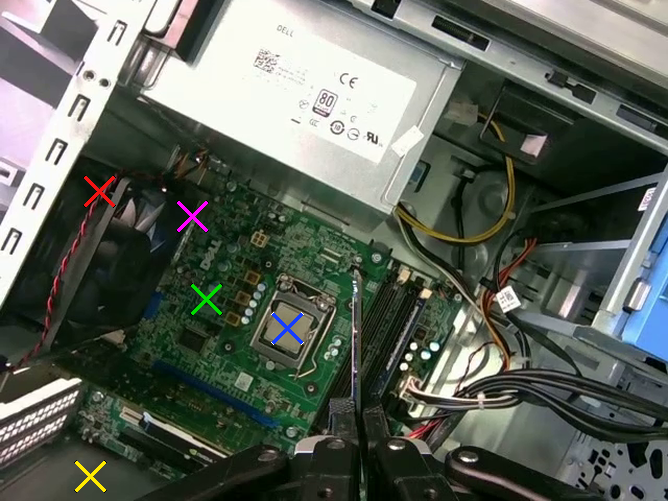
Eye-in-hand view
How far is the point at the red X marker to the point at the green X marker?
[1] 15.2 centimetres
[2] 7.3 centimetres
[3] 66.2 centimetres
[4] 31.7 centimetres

[1] 15.2 centimetres

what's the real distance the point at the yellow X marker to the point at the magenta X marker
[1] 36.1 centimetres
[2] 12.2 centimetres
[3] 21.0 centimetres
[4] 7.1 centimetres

[3] 21.0 centimetres

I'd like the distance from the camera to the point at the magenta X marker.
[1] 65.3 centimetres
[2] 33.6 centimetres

[2] 33.6 centimetres

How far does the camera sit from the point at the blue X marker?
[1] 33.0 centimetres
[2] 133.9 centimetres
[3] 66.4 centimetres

[1] 33.0 centimetres

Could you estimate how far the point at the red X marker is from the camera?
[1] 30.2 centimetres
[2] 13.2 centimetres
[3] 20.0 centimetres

[3] 20.0 centimetres

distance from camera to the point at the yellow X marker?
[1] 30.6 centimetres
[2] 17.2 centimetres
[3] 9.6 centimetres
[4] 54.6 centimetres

[1] 30.6 centimetres

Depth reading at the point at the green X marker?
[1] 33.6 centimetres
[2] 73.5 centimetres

[1] 33.6 centimetres

